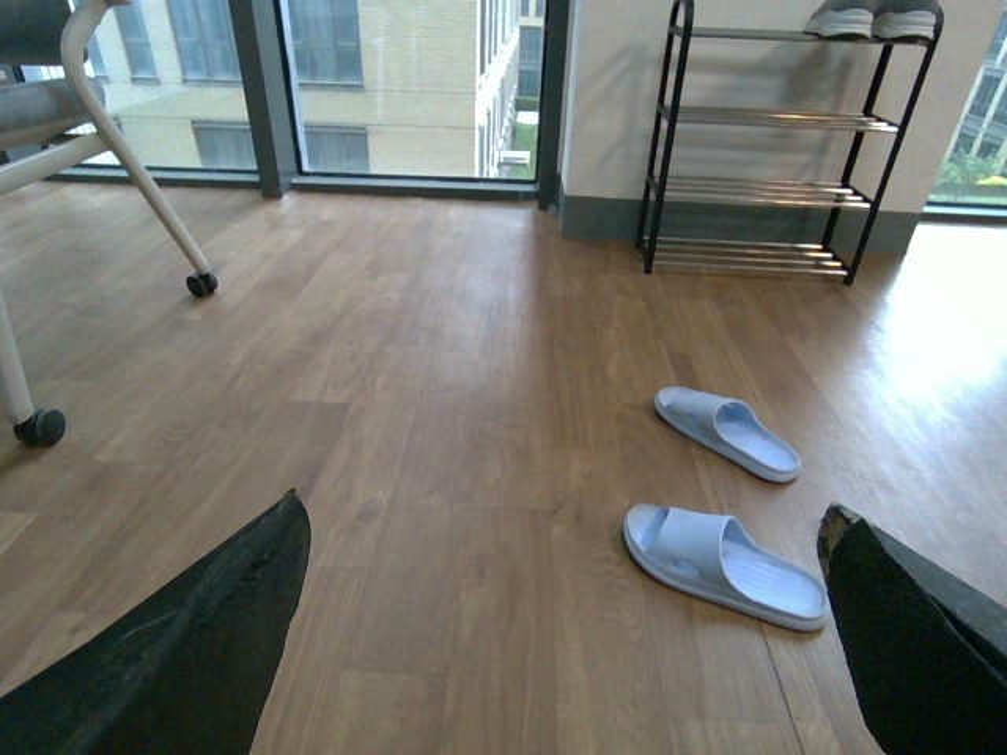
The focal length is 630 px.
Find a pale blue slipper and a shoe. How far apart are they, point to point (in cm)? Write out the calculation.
Pale blue slipper: pixel (721, 423), depth ≈ 88.6 cm
Shoe: pixel (844, 22), depth ≈ 128.5 cm
Offset in the image plane ≈ 89.8 cm
Depth offset = 128.5 - 88.6 = 39.9 cm
Total distance = √(offset in the image plane² + depth offset²) = √(89.8² + 39.9²) = 98.3 cm
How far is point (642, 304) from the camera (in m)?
1.309
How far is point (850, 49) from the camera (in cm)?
139.2
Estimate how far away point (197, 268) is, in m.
1.280
